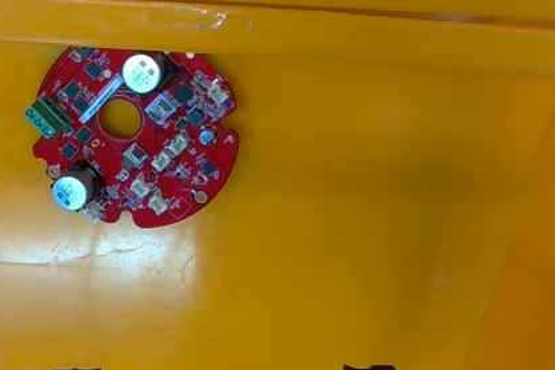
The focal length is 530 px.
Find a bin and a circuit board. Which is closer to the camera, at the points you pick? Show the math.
Bin: at (422, 198), depth: about 25.6 cm
Circuit board: at (182, 151), depth: about 23.1 cm
Depths: 23.1 < 25.6
Answer: circuit board
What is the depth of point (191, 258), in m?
0.272
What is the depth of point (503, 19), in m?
0.157
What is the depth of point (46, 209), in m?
0.261
